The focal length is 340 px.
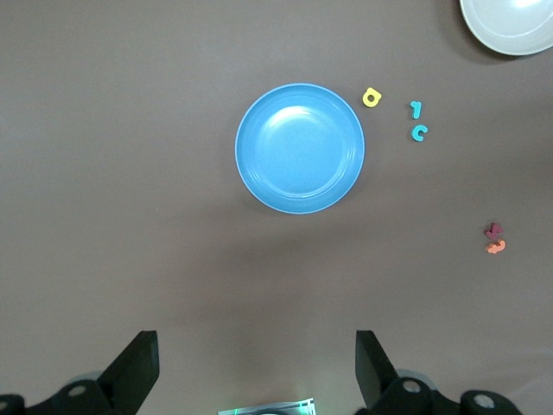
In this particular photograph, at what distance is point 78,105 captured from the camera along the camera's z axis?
0.510m

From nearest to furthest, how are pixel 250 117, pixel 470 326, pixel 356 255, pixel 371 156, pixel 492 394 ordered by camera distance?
pixel 492 394 < pixel 250 117 < pixel 371 156 < pixel 356 255 < pixel 470 326

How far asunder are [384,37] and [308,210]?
28.3 cm

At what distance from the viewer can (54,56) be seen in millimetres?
491

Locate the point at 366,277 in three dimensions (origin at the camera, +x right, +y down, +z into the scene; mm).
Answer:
(156, 119, 596)

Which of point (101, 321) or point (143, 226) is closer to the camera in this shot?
point (143, 226)

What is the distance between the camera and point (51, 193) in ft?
1.784

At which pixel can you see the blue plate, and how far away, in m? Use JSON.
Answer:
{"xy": [300, 148], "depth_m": 0.528}

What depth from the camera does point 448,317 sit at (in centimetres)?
62.1

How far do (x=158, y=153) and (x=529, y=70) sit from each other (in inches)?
23.23

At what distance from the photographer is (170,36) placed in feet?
1.599

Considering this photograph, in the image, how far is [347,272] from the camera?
1.944ft

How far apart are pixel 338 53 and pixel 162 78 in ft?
0.873

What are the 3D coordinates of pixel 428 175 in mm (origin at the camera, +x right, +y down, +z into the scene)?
(245, -60, 549)

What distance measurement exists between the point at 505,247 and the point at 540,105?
0.239m

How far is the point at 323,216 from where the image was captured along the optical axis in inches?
22.23

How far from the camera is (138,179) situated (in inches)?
21.32

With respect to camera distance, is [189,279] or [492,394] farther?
[189,279]
